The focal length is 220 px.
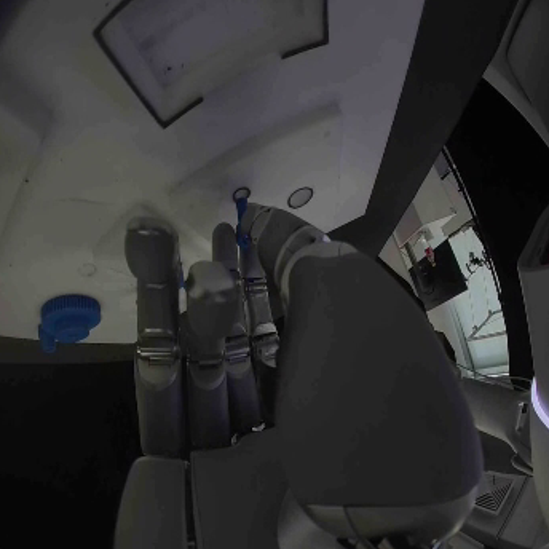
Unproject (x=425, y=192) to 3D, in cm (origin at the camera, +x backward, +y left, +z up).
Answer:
(-128.0, -106.9, 50.2)

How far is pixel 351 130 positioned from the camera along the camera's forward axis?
0.119 meters

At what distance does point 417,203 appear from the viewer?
1.242 m

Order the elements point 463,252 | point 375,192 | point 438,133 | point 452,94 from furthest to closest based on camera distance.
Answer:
point 463,252, point 375,192, point 438,133, point 452,94

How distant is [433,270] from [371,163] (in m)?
1.635

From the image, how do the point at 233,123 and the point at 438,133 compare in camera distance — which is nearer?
the point at 233,123

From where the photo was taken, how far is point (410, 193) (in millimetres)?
246

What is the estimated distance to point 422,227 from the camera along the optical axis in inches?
48.20

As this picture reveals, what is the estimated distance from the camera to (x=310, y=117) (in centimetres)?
10.5

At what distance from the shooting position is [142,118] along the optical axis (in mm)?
78

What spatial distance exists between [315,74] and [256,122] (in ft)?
0.112

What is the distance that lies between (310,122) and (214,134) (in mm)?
51

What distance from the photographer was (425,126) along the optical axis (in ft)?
0.434

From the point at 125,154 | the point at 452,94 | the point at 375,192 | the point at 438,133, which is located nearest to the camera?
the point at 125,154

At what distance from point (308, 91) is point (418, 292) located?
1696mm

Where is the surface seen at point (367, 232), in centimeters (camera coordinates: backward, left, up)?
(-30.6, -14.0, 5.3)

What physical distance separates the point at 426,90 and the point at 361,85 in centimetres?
5.7

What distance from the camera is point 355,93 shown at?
0.095 metres

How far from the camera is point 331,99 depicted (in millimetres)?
97

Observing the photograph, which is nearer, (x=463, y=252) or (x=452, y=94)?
(x=452, y=94)

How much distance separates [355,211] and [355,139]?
10.3 centimetres

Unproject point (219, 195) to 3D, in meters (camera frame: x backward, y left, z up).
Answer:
(-0.134, 0.036, 0.041)

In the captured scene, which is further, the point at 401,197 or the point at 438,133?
the point at 401,197
